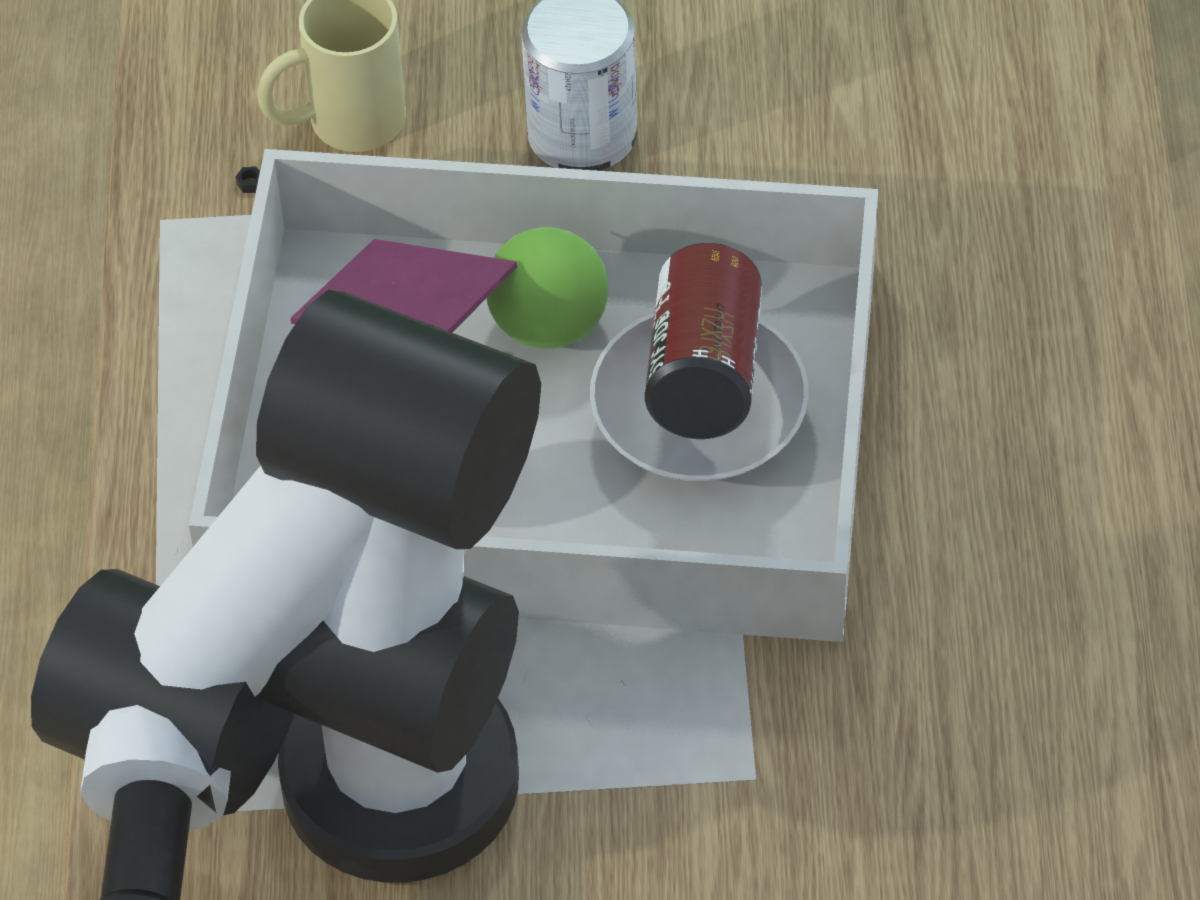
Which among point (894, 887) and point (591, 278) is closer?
point (894, 887)

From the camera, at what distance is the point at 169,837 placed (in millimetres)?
2215

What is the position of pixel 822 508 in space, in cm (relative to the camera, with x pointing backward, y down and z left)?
(-249.2, 3.7, -14.0)

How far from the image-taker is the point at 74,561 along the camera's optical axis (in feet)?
11.005

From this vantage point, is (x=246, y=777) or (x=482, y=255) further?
(x=482, y=255)

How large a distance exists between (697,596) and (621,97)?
0.381 metres

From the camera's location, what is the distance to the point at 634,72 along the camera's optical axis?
2.618 metres

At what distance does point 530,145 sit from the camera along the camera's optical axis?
267.0cm

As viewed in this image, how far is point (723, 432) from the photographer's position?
2451 millimetres

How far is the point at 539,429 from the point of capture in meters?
2.533

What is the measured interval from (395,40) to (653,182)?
8.12 inches

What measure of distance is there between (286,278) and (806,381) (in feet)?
1.177

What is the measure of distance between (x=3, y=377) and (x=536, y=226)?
994mm

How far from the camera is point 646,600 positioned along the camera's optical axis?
242.2 cm

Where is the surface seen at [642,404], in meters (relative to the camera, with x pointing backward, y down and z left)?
(-2.538, -0.029, -0.027)

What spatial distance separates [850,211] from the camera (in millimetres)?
2559

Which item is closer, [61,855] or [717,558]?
[717,558]
